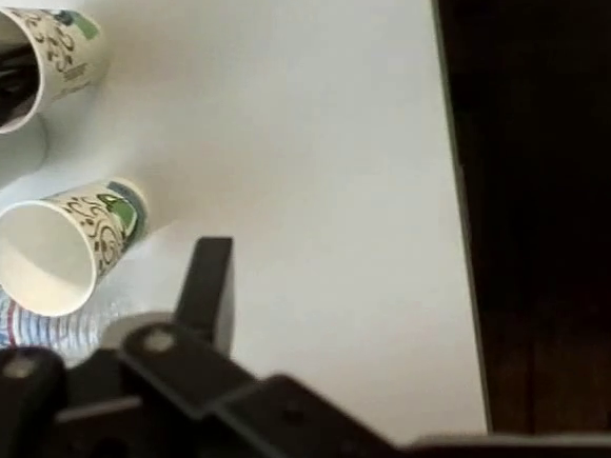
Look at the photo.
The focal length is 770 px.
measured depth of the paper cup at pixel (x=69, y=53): 0.527 m
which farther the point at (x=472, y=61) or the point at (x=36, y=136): the point at (x=472, y=61)
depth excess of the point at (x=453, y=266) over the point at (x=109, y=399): 0.474 m
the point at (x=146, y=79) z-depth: 0.602 m
